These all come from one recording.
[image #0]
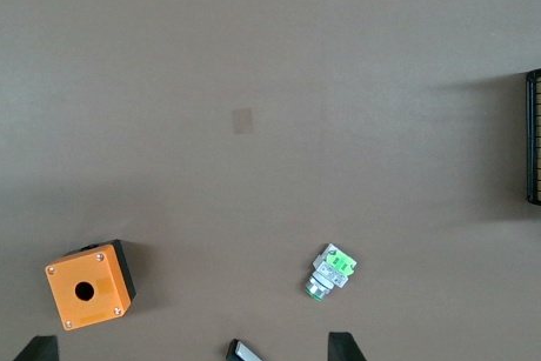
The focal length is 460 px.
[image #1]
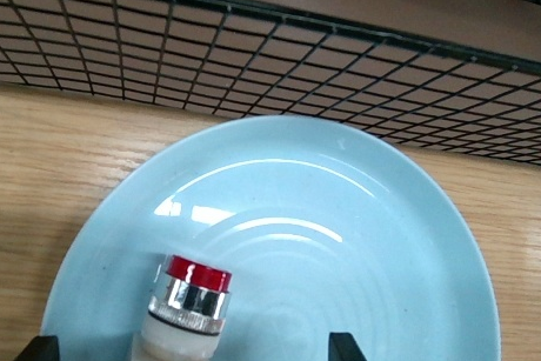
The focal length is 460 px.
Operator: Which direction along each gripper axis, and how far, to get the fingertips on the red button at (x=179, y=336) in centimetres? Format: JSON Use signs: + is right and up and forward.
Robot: {"right_cm": -0.5, "up_cm": 0.7, "forward_cm": -0.9}
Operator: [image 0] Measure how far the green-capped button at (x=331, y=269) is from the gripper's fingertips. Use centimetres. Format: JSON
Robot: {"result_cm": 39.3}
